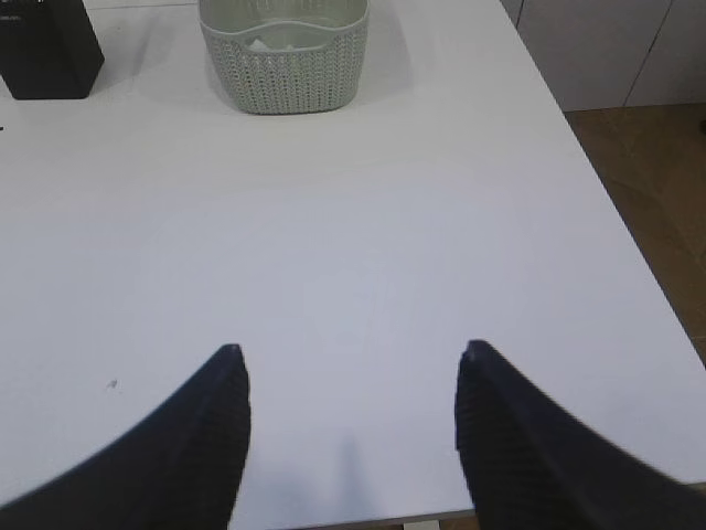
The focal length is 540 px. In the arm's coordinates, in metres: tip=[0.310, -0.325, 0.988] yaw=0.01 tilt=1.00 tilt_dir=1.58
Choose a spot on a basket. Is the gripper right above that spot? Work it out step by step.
Basket: at (285, 50)
Where the gripper would land: (341, 504)
Offset right in the image ≈ -0.048 m
Offset up in the image ≈ 0.347 m
Image right, in the arm's axes = (cos(yaw), sin(yaw)) = (cos(0.01), sin(0.01)) = (1.000, 0.010)
Image up, in the arm's axes = (-sin(yaw), cos(yaw)) = (-0.010, 1.000)
Move = offset right × image right + offset up × image up = -0.048 × (1.000, 0.010) + 0.347 × (-0.010, 1.000) = (-0.051, 0.347) m
Goal = tip + move = (0.310, -0.325) + (-0.051, 0.347) = (0.259, 0.022) m
Length of the move = √((-0.051)² + 0.347²) = 0.351 m
Lined up (within 0.02 m)? 0.351 ≥ 0.02, so no
